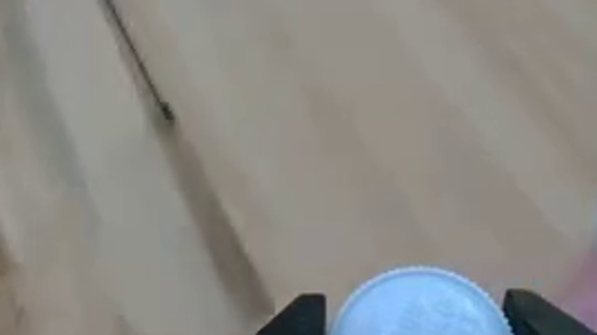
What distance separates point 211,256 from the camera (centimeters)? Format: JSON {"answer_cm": 36.3}
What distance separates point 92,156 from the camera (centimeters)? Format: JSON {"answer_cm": 40.3}
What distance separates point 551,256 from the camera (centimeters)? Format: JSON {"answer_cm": 18.6}
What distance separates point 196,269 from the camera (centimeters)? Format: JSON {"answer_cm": 36.0}
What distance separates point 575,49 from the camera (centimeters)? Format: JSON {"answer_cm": 21.7}
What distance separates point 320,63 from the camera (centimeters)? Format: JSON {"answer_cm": 22.7}
